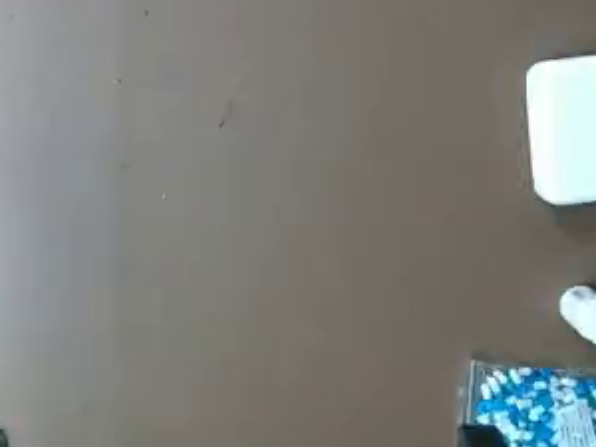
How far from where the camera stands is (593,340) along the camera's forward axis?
59.0 centimetres

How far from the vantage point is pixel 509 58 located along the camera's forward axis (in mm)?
583

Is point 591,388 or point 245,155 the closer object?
point 245,155

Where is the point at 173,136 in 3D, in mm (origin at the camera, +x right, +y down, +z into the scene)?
(-96, -68, 588)

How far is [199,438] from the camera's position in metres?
0.637

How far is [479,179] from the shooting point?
0.601 metres

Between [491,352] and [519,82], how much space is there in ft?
0.709

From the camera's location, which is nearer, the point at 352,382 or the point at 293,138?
the point at 293,138

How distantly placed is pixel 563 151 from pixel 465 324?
158mm

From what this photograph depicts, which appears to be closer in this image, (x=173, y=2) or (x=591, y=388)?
(x=173, y=2)

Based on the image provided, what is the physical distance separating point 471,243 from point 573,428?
0.173m

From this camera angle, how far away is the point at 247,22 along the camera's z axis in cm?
57.2

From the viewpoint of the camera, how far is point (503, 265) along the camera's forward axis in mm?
615

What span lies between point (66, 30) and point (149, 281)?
0.669 feet

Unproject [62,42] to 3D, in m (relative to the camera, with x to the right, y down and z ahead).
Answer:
(-0.179, -0.138, 0.572)

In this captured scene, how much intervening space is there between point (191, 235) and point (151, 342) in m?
0.093

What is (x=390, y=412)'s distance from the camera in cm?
63.7

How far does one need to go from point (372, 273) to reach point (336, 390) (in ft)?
0.330

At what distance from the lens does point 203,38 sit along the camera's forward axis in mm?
574

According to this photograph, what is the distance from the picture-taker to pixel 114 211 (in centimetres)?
59.9

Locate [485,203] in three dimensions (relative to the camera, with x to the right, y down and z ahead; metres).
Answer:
(0.147, -0.016, 0.605)
